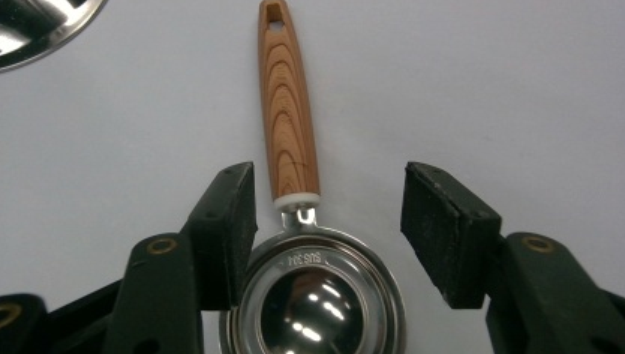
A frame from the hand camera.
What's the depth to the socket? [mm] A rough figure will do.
This photo doesn't show any socket.
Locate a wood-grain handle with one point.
(288, 110)
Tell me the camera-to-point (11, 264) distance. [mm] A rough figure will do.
About 153 mm from the camera.
